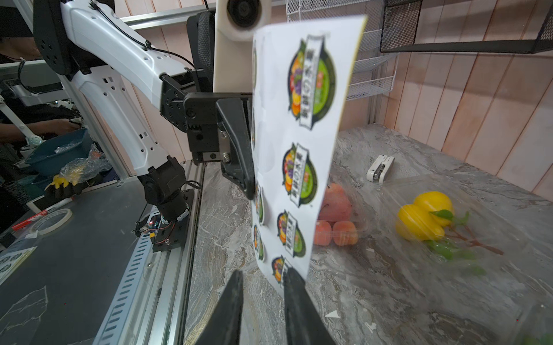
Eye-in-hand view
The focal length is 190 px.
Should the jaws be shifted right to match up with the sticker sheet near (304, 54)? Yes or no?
yes
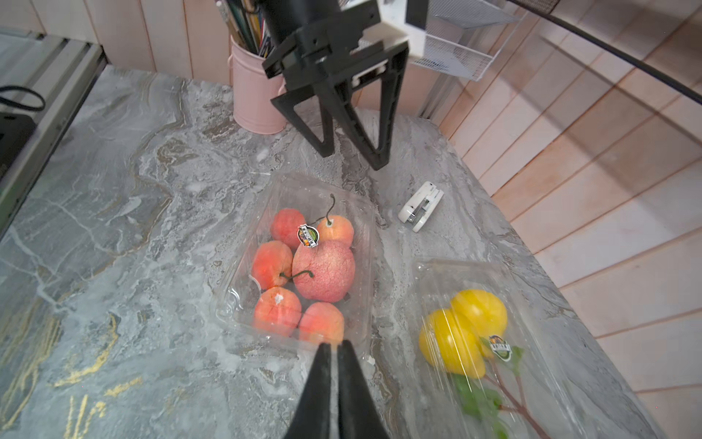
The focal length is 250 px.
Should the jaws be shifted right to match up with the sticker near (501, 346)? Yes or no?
yes
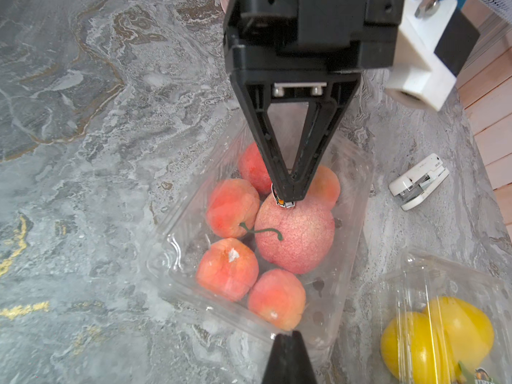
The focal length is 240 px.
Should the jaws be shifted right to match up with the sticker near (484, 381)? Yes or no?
yes
